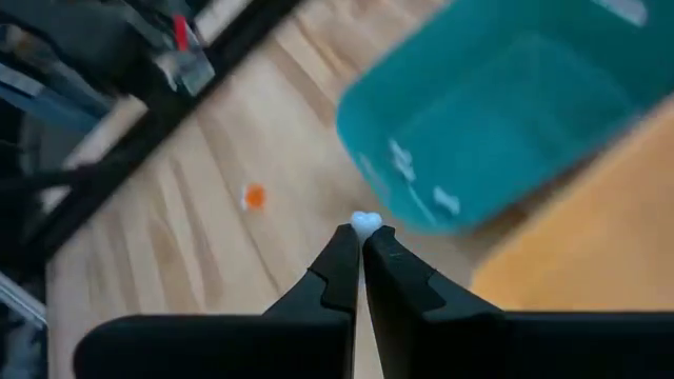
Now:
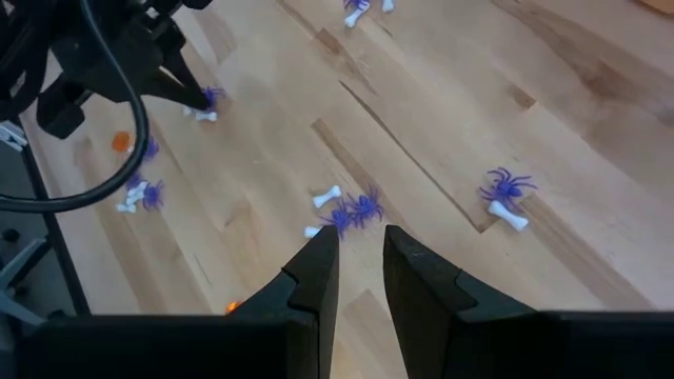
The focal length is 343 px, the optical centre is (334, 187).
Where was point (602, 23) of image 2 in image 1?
out of view
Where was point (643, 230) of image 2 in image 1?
out of view
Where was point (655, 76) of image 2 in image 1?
out of view
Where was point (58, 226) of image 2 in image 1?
out of view
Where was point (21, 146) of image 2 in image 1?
[41, 326]
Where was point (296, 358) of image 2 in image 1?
on the gripper
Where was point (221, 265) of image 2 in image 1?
out of view
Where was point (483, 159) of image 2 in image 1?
out of view
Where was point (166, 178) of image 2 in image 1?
out of view
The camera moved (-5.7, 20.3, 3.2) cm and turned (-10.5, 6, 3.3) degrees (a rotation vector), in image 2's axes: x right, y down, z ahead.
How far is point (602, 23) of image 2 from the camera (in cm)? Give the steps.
Same point in image 1: out of view, so can't triangulate
Estimated depth ≈ 22.1 cm
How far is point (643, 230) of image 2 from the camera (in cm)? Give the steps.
Same point in image 1: out of view, so can't triangulate
Estimated depth ≈ 19.8 cm
